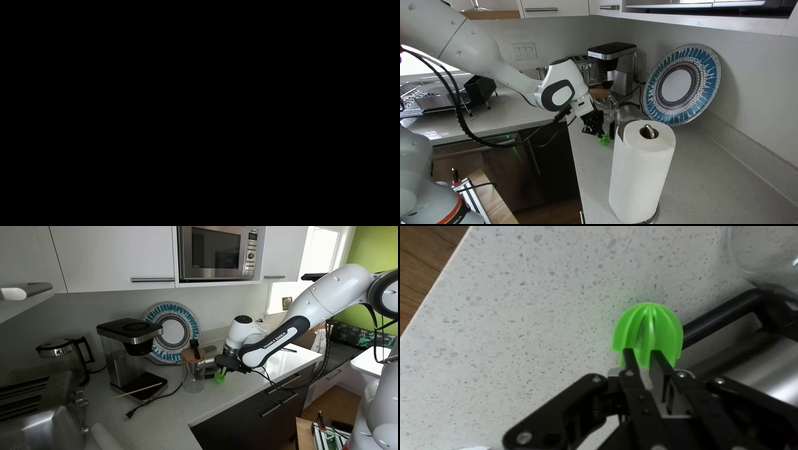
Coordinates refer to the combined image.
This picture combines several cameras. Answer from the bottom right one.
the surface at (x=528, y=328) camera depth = 19.7 cm.
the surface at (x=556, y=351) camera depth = 21.8 cm.
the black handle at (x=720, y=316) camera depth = 21.3 cm.
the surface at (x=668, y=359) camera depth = 17.6 cm.
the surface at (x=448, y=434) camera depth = 25.0 cm.
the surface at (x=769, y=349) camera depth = 21.0 cm.
